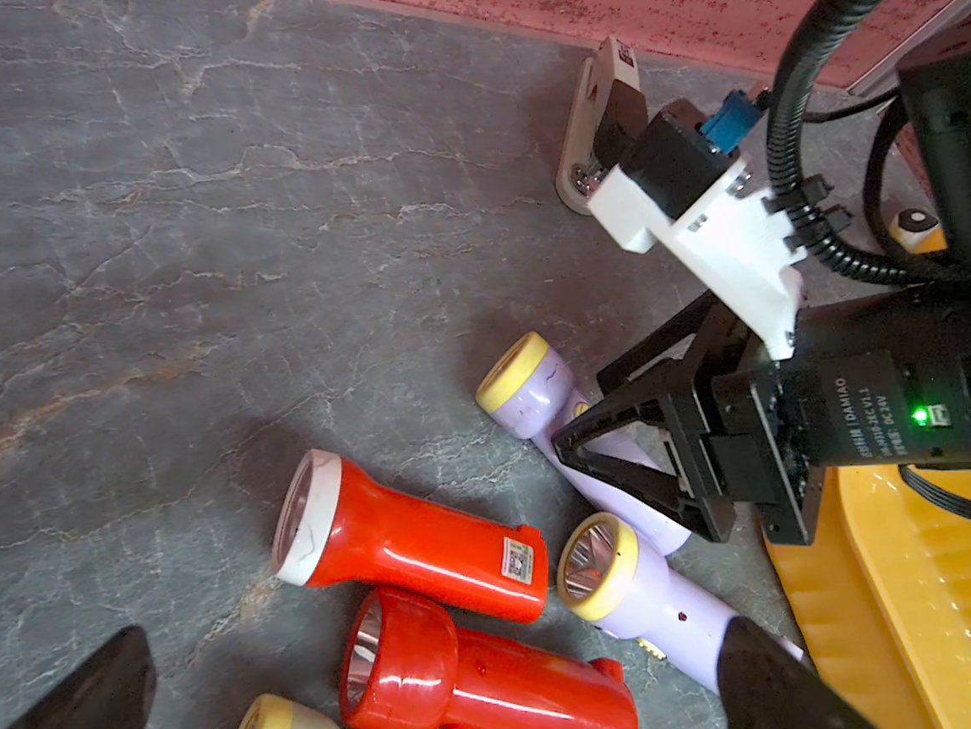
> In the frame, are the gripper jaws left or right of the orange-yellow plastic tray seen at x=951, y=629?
Left.
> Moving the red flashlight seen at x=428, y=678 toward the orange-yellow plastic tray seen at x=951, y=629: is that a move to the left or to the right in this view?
Right.
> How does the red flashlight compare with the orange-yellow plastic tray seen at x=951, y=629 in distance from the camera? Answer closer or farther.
Closer.
